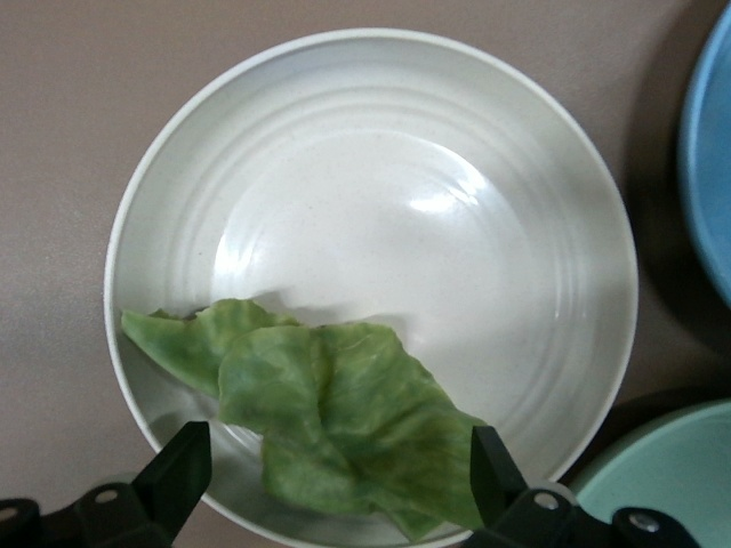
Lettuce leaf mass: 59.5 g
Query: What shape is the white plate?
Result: The white plate is round.
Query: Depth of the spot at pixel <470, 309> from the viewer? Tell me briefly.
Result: The estimated depth of the spot at pixel <470, 309> from the camera is 185 millimeters.
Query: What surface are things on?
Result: A plain brownish-grey tabletop.
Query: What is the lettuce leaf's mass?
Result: 59.5 g
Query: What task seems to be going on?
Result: Picking up or placing a lettuce leaf.
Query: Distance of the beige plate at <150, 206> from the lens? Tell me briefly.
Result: The range from the camera to the beige plate at <150, 206> is 159 millimeters.
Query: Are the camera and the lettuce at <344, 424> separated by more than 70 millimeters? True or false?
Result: true
